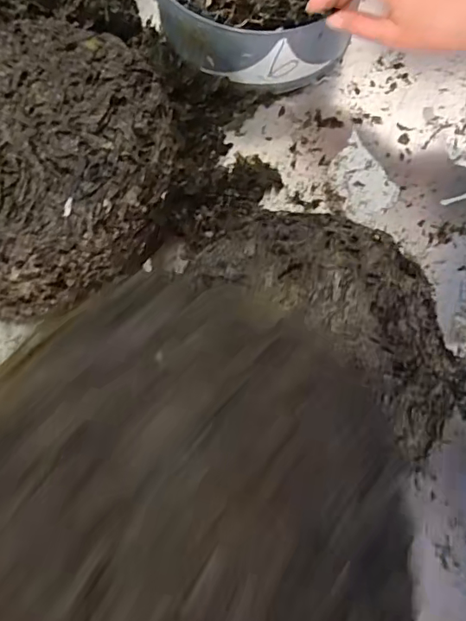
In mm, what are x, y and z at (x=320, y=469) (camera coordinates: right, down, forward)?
(40, 66, 253)

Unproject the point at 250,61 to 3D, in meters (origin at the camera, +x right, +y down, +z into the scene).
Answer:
(0.016, -0.222, 0.412)

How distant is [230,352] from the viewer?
0.789ft

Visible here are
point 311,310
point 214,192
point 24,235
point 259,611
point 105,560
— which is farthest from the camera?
point 214,192

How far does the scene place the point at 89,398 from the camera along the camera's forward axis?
209mm

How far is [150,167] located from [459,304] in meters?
0.274

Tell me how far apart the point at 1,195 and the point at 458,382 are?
35.5 cm

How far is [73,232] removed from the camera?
30.9 cm

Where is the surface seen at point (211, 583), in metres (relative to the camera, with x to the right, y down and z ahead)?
(-0.007, 0.097, 0.222)

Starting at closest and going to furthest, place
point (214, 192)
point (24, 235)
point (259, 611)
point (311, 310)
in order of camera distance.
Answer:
point (259, 611) < point (24, 235) < point (311, 310) < point (214, 192)

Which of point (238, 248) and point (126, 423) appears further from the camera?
point (238, 248)

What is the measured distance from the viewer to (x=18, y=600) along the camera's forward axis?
0.620ft

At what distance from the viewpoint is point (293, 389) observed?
0.830 feet

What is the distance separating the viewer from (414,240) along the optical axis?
432 millimetres

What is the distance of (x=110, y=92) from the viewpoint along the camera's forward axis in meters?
0.326

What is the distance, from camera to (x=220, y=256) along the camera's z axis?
38.6 cm

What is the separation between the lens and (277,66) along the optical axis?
41.9cm

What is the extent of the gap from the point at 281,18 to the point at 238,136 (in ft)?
0.391

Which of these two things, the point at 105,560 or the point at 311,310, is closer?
the point at 105,560

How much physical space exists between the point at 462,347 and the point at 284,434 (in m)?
0.232

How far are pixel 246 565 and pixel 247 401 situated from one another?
0.059 metres

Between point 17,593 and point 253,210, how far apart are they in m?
0.313
